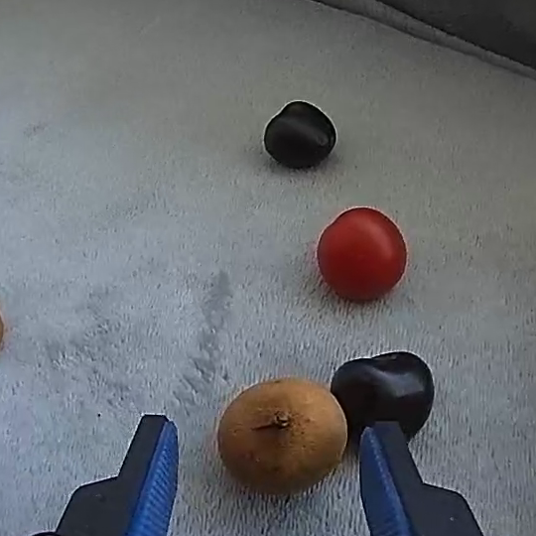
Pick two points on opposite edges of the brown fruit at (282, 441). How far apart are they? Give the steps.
Actual size ~ 2.5 cm
Endpoints: (282, 378), (282, 493)
Size in the image = 493 - 378 = 115 px
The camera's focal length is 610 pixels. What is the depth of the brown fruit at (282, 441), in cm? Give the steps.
Depth = focal length * actual size / size in the image = 610 * 2.5 / 115 = 13.3 cm
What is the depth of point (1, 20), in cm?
31.6
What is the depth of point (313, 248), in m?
0.188
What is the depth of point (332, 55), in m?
0.258
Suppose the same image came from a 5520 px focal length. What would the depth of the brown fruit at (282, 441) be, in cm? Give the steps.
Depth = focal length * actual size / size in the image = 5520 * 2.5 / 115 = 120.0 cm
